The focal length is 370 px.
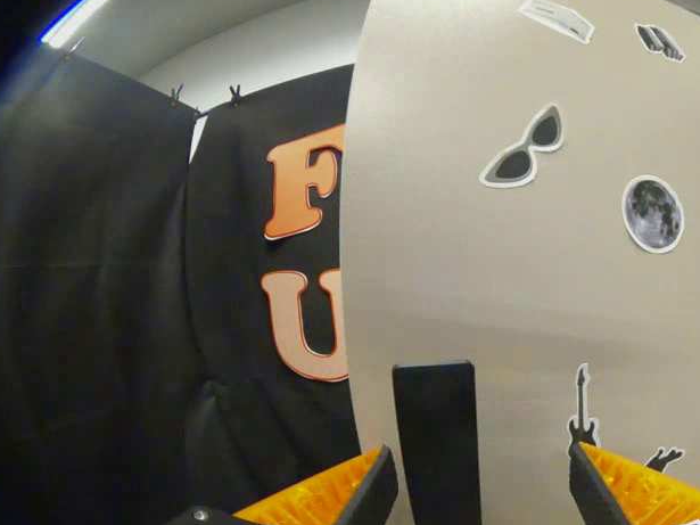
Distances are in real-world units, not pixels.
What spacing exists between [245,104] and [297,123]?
286 millimetres

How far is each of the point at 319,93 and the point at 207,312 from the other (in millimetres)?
737

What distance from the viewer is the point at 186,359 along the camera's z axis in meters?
0.963

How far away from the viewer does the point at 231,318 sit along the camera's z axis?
3.329 ft

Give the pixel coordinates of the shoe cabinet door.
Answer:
(568, 294)

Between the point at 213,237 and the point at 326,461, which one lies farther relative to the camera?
the point at 213,237

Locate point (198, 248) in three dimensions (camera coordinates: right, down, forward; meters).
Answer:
(-0.454, -0.054, 1.035)

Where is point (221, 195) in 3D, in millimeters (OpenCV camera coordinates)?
(-394, -225, 1047)

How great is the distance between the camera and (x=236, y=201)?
40.84 inches

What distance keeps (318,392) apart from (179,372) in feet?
1.370

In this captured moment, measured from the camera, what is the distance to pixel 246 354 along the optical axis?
997 millimetres

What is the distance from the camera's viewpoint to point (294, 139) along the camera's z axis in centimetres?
95.5

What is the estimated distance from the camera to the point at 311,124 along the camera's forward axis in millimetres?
935

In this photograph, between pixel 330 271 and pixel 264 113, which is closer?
pixel 330 271

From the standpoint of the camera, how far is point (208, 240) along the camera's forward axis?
1.038 metres

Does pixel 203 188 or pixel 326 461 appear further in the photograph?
pixel 203 188

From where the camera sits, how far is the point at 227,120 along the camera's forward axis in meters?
1.099

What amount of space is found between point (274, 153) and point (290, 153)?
6.0 cm
